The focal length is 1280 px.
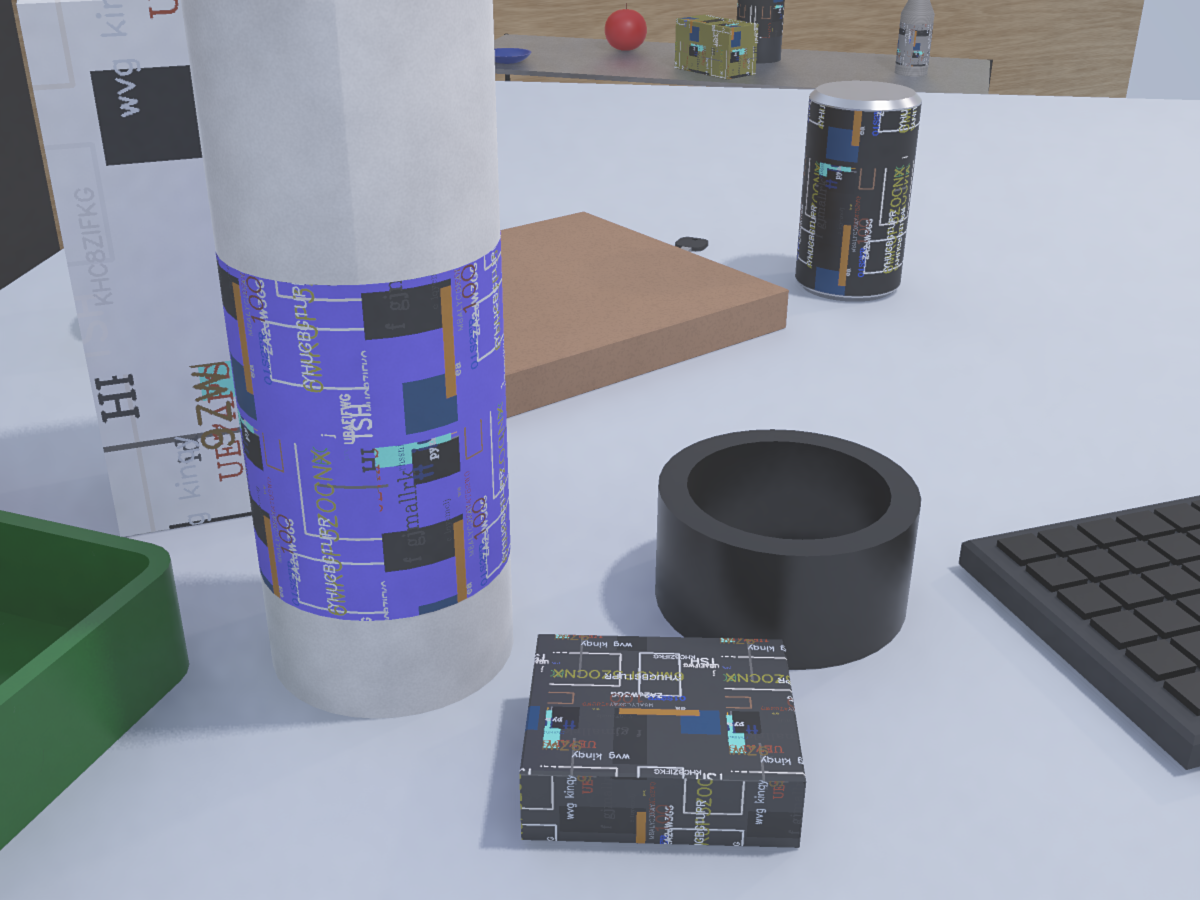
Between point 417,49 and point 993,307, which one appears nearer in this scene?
point 417,49

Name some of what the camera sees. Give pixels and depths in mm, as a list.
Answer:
- can (856, 189): 755 mm

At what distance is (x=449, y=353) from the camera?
38.6 cm

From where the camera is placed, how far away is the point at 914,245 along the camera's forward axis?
2.915 ft

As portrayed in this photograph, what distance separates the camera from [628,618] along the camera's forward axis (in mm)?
488

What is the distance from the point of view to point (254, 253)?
36.6 centimetres

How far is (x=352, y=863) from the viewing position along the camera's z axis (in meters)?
0.38

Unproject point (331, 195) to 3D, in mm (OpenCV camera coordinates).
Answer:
(-74, -70, 352)

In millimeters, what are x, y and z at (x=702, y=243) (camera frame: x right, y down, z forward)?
(70, -142, 880)

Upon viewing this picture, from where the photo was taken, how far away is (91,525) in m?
0.55

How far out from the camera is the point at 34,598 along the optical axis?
47.4 centimetres

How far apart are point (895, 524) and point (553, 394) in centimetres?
24.3

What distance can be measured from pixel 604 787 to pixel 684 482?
0.14 m

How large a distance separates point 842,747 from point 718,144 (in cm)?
80.6

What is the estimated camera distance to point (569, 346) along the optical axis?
2.170ft

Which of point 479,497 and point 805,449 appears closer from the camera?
point 479,497

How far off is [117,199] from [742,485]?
26.5cm
